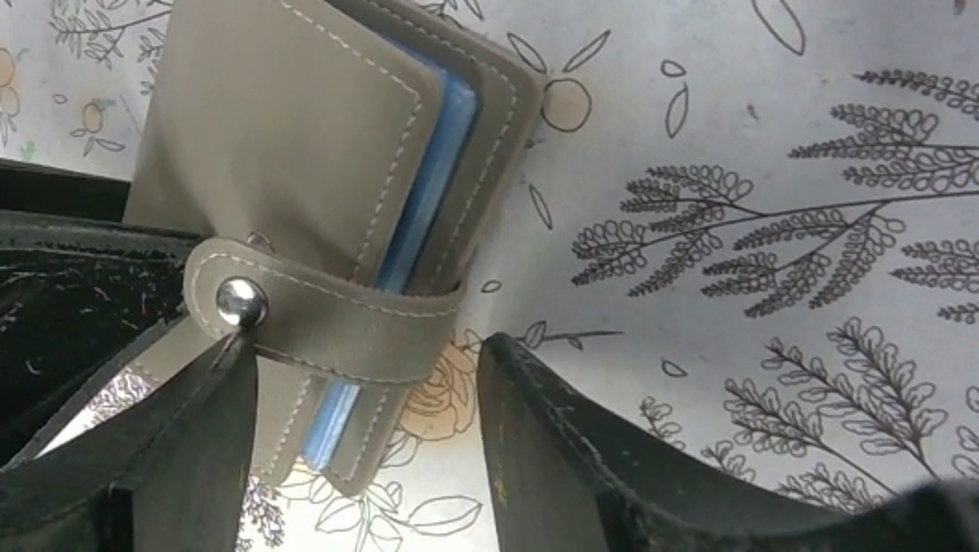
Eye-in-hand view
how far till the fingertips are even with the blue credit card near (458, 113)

I'd say 2.3 cm.

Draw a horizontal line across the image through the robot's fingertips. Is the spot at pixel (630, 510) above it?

No.

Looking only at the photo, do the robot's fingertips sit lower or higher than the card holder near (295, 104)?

The robot's fingertips are lower in the photo.

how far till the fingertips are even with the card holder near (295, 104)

I'd say 3.3 cm.

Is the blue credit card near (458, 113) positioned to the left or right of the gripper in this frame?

Looks like right.

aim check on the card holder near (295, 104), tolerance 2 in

yes

